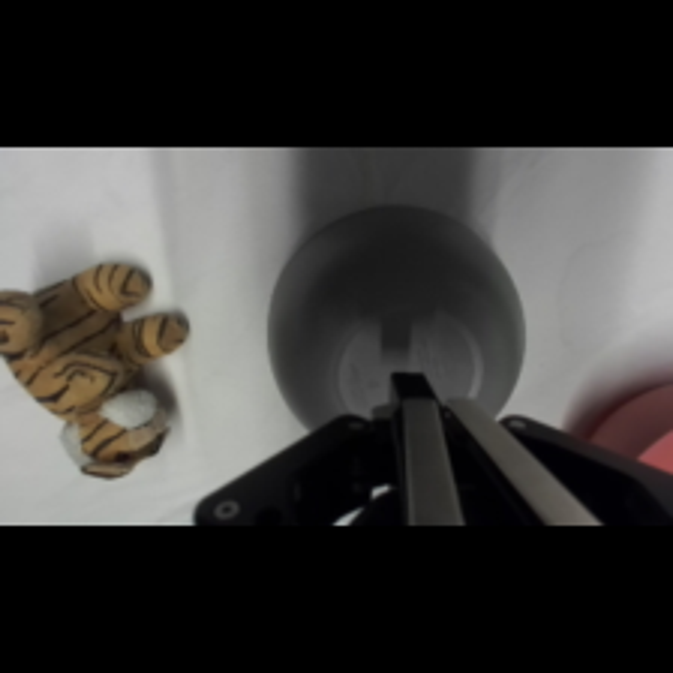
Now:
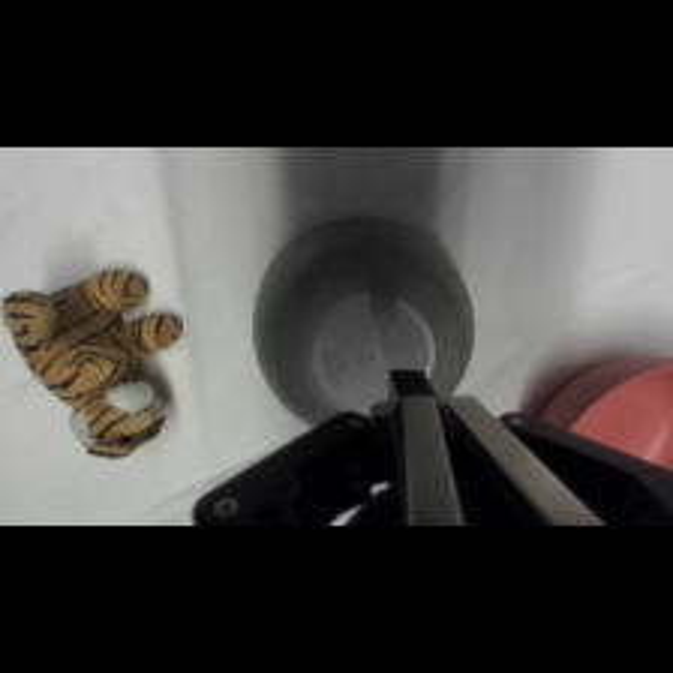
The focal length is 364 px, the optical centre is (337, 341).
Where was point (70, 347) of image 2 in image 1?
[60, 354]
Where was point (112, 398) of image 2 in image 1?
[108, 411]
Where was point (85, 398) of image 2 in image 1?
[77, 411]
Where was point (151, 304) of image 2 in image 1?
[154, 303]
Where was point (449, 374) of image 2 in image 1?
[496, 392]
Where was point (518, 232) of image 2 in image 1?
[578, 228]
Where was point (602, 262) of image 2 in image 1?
out of view
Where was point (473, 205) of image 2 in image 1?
[527, 195]
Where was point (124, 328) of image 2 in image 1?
[124, 330]
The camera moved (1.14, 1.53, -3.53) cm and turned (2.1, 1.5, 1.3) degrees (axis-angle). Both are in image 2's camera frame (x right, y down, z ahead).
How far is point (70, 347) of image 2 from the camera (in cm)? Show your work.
In image 1: (60, 354)
Lens distortion: small
With the camera's turn undone = (60, 354) rotated by (-2.1, -1.5, -1.3) degrees = (44, 374)
Shift in y = 374 - 347 = 27 px
Pixels from centre = 374 - 341 = 33 px
Depth = (focal length * move down - pixels from centre * move ahead) / shift = (364 * 1.53 - 33 * (-3.53)) / 27 = (556.92 - (-116.49)) / 27 = 673.41 / 27 = 24.9 cm
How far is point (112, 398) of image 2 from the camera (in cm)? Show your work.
In image 1: (108, 411)
Lens distortion: small
With the camera's turn undone = (108, 411) rotated by (-2.1, -1.5, -1.3) degrees = (94, 432)
Shift in y = 432 - 398 = 34 px
Pixels from centre = 432 - 341 = 91 px
Depth = (focal length * move down - pixels from centre * move ahead) / shift = (364 * 1.53 - 91 * (-3.53)) / 34 = (556.92 - (-321.23)) / 34 = 878.15 / 34 = 25.8 cm
